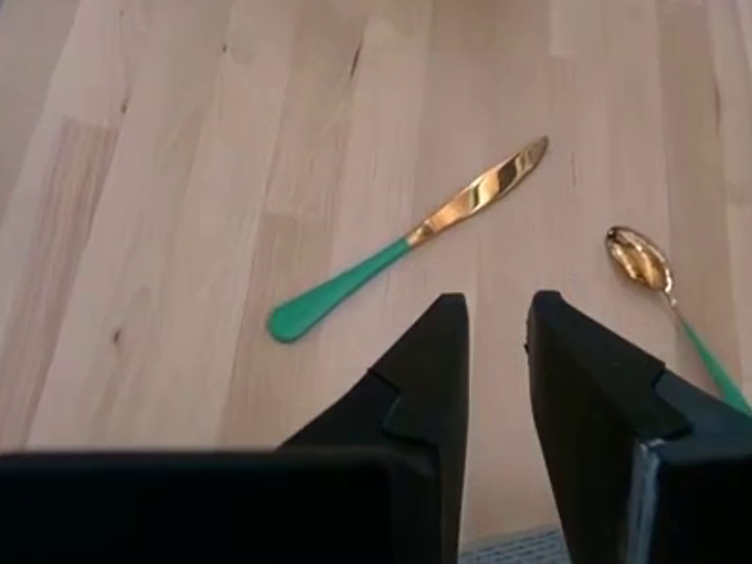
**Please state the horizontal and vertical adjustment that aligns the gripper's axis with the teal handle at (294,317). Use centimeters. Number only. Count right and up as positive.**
-9.6, -12.4

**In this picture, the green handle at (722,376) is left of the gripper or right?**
right

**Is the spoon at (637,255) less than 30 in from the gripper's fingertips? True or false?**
True

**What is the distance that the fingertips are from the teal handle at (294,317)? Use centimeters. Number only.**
27.4

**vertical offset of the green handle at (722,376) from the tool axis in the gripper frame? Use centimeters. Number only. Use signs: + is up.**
-18.4

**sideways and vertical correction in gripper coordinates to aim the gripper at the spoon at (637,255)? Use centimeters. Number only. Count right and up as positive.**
12.5, -11.4

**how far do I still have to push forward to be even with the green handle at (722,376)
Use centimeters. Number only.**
25.2

